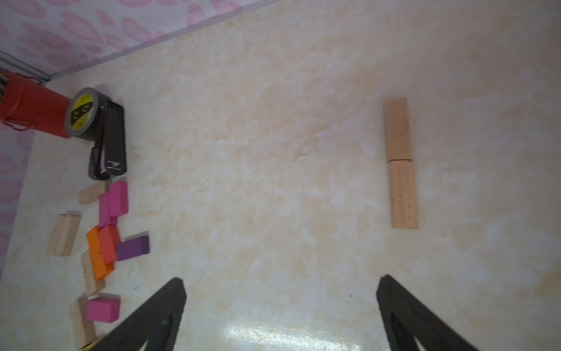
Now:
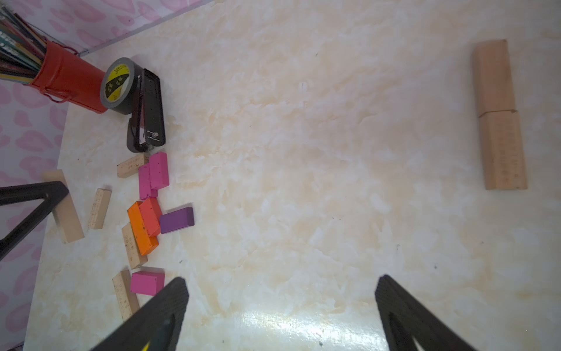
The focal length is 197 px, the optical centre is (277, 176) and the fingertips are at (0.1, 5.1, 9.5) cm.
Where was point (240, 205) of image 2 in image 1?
[191, 234]
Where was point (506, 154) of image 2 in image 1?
[403, 198]
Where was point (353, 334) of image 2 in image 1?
out of view
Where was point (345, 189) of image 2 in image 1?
[280, 223]
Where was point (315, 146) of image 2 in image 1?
[257, 182]
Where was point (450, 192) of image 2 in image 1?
[364, 228]
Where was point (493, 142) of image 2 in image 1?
[394, 186]
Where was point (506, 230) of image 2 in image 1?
[405, 263]
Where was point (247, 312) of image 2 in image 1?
[193, 338]
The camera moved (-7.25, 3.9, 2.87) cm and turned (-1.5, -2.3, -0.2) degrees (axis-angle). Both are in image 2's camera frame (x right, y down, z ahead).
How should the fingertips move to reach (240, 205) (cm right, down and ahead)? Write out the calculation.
In image 1: (191, 234)
Lens distortion: small
Without the rotation = (191, 234) rotated by (1.5, 2.3, 0.2) degrees = (201, 227)
Parallax in x = 201 − 240 = -39 px
Pixels from centre = 201 − 277 = -76 px
Depth = (focal length × move right − pixels from centre × move ahead) / parallax = (197 × (-7.25) − (-76) × 2.87) / (-39) = (-1428.25 − (-218.12)) / (-39) = -1210.13 / (-39) = 31.0 cm
Right of the camera ≈ -5.8 cm
Down from the camera ≈ 4.3 cm
Offset = (right, down, depth) − fingertips = (-5.8, 4.3, 31.0) − (0.1, 5.1, 9.5) = (-5.9, -0.8, 21.5) cm
If I closed now, would that point be between the fingertips? no
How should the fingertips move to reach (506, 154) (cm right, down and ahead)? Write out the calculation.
In image 1: (403, 198)
Lens distortion: small
Without the rotation = (403, 198) rotated by (1.5, 2.3, 0.2) degrees = (414, 194)
Parallax in x = 414 − 506 = -92 px
Pixels from centre = 414 − 277 = 137 px
Depth = (focal length × move right − pixels from centre × move ahead) / parallax = (197 × (-7.25) − 137 × 2.87) / (-92) = (-1428.25 − 393.19) / (-92) = -1821.44 / (-92) = 19.8 cm
Right of the camera ≈ 23.1 cm
Down from the camera ≈ -2.0 cm
Offset = (right, down, depth) − fingertips = (23.1, -2.0, 19.8) − (0.1, 5.1, 9.5) = (23.0, -7.1, 10.3) cm
If I closed now, would that point be between the fingertips? no
